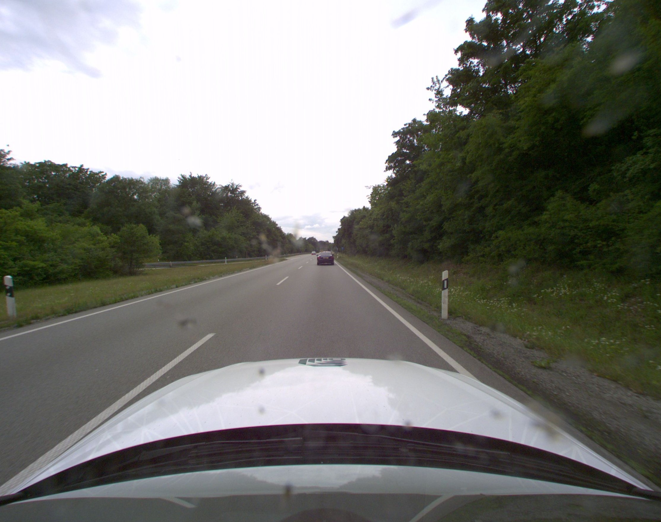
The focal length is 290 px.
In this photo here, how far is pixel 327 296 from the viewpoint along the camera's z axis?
9.72 meters

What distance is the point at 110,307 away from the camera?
8.12 metres

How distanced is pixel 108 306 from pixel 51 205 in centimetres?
5401

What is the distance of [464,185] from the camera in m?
14.3

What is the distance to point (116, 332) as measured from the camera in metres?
5.58

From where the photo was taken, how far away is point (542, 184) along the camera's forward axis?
32.9ft

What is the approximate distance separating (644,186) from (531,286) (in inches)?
144

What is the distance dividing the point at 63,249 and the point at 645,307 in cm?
3005

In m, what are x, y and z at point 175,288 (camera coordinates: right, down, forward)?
(-6.89, 1.19, 12.50)

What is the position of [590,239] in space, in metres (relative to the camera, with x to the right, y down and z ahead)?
(6.95, -0.59, 8.00)

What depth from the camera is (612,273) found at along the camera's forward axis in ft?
25.2

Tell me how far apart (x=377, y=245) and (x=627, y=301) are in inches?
1117

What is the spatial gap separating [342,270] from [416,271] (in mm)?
5904

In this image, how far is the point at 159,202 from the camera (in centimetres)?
6132

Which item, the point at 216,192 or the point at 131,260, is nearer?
the point at 131,260

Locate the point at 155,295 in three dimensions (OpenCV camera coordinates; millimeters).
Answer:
(-6544, 1251, 10458)

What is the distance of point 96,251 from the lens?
2307 centimetres

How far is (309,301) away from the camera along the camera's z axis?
879 cm

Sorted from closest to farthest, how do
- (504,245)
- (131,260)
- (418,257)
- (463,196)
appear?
(504,245), (463,196), (418,257), (131,260)

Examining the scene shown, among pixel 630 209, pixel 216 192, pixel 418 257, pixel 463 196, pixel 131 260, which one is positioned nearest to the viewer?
pixel 630 209

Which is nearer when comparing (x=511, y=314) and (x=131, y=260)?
(x=511, y=314)

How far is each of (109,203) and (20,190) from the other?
11.9 meters

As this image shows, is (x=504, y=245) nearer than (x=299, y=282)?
Yes
